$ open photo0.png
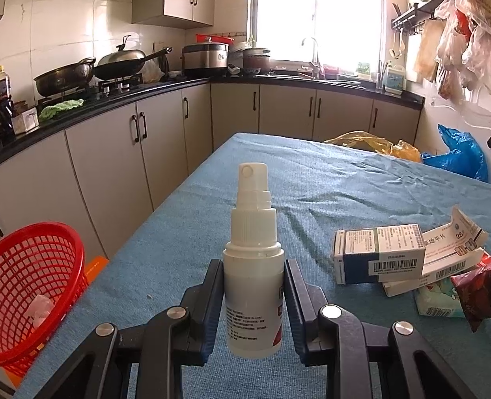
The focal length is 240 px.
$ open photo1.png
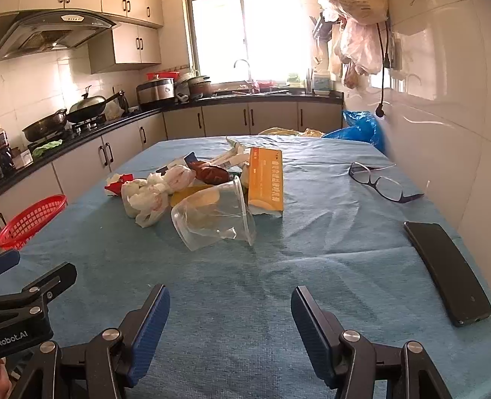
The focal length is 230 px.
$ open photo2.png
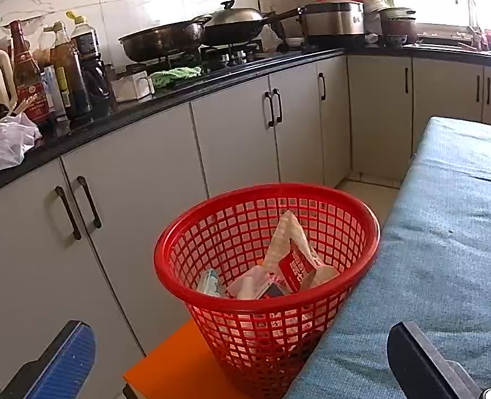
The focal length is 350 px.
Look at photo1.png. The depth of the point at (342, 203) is 326 millimeters.
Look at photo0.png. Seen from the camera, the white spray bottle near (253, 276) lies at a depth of 102 millimeters.
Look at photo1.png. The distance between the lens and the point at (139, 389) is 105 millimeters.
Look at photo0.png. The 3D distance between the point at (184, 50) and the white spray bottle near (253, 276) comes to 1800 millimeters.
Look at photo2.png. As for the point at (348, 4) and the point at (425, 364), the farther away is the point at (348, 4).
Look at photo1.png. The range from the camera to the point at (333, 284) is 189 millimeters.
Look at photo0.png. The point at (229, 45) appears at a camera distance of 1644 millimeters.
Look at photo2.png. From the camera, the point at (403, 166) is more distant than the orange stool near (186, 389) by 1404 millimeters.
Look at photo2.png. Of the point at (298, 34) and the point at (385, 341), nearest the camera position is the point at (385, 341).
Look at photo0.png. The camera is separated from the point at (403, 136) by 1290 millimeters.
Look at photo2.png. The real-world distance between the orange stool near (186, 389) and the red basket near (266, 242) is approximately 206 millimeters.
